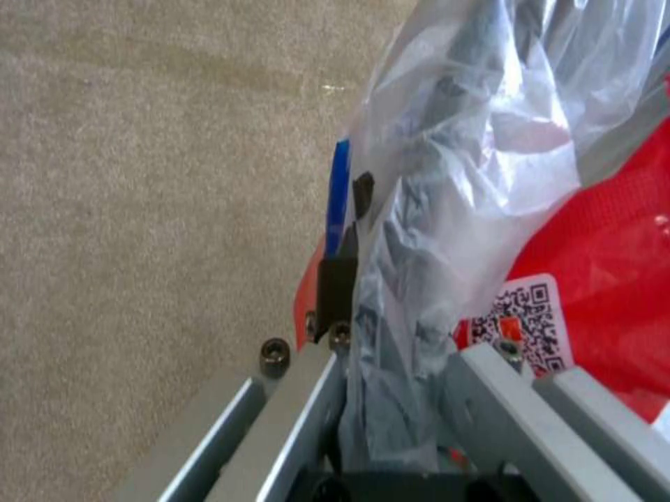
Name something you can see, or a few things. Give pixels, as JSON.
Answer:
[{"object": "clear bag", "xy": [447, 210]}]

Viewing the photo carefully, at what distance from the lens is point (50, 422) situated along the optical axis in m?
0.30

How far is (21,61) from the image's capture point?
14.65 inches

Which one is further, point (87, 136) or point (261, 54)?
point (261, 54)

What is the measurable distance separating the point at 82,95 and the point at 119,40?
0.252ft

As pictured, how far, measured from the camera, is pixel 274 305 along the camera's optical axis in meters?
0.43

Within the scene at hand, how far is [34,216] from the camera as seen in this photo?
0.34 metres

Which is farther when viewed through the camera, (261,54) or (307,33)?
(307,33)

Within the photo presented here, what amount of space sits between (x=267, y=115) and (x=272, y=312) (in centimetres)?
22.4

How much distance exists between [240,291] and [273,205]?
10.4cm

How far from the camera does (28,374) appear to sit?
0.31 m

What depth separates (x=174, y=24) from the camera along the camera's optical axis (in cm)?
47.2

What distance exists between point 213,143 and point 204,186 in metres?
0.05

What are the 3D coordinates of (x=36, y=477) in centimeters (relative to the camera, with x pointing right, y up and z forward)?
(-25.5, -14.6, 29.0)

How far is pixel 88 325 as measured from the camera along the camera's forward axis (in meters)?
0.34

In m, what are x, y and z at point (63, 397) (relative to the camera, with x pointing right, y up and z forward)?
(-0.250, -0.102, 0.313)

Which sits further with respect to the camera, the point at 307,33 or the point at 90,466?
the point at 307,33

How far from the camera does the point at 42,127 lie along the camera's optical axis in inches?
14.41
